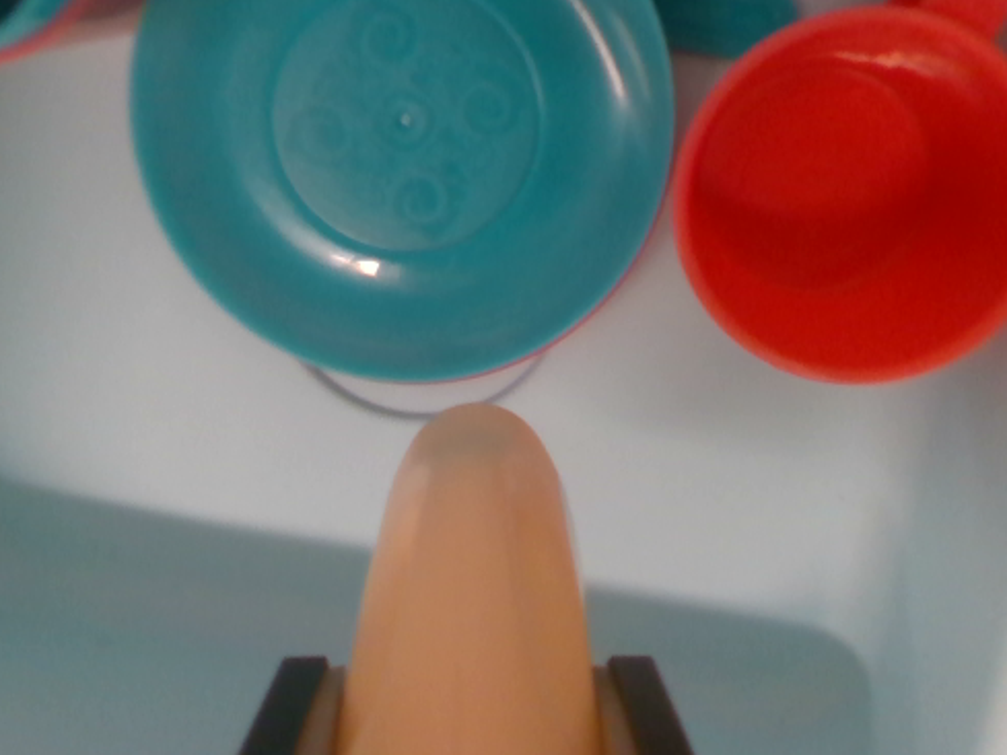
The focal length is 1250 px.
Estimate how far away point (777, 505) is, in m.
0.35
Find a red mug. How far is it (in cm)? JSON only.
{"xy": [867, 184], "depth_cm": 30.3}
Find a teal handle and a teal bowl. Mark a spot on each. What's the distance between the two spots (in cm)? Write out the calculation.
Teal handle: at (717, 13), depth ~ 30.8 cm
Teal bowl: at (406, 87), depth ~ 31.0 cm
Offset across the image ~ 7.8 cm
Depth offset = 31.0 - 30.8 = 0.2 cm
Total distance = sqrt(offset across the image**2 + depth offset**2) = sqrt(7.8**2 + 0.2**2) = 7.8 cm
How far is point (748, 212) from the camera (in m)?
0.31
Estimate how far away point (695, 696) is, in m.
0.33
